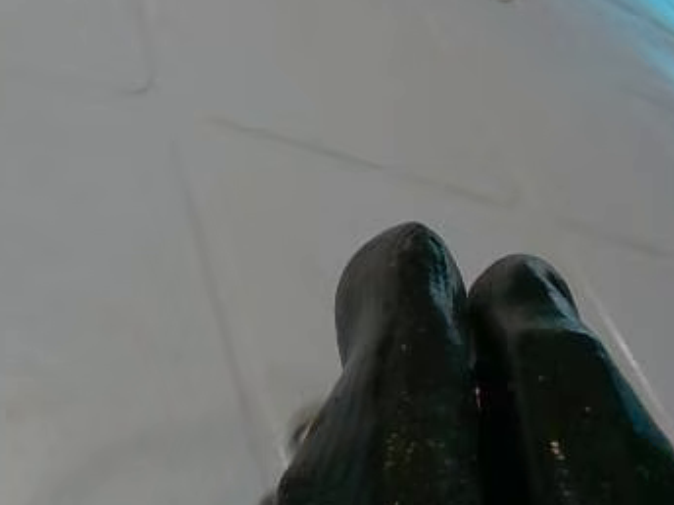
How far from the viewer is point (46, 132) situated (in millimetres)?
156

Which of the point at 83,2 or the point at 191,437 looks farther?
the point at 83,2

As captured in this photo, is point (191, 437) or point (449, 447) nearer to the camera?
point (449, 447)

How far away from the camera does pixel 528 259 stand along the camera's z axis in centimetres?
9.9

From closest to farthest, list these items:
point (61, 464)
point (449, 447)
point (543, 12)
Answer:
point (449, 447)
point (61, 464)
point (543, 12)

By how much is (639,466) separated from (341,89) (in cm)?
17.6

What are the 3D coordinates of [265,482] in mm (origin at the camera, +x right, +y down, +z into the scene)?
(-11, 37, 129)

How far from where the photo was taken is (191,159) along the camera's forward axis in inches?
6.79

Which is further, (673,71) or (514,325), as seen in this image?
(673,71)

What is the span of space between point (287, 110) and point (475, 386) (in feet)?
0.460

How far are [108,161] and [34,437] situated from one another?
0.063 m

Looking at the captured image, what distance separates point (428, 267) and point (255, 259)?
76 mm

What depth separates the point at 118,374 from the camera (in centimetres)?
12.9

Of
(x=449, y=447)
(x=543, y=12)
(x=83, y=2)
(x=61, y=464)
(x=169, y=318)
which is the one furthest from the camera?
(x=543, y=12)

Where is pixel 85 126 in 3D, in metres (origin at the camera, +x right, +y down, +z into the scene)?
(-0.050, -0.025, 0.163)

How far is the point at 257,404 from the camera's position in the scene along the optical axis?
0.139 m

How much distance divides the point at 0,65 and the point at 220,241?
0.184ft

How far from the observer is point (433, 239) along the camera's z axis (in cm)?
10.6

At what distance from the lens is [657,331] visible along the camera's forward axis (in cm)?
22.6

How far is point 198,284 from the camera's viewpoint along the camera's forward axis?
151 millimetres

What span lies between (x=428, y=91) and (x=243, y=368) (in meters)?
0.137

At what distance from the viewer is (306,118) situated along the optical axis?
0.205m

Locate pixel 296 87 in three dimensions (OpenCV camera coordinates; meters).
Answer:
(-0.010, -0.044, 0.212)
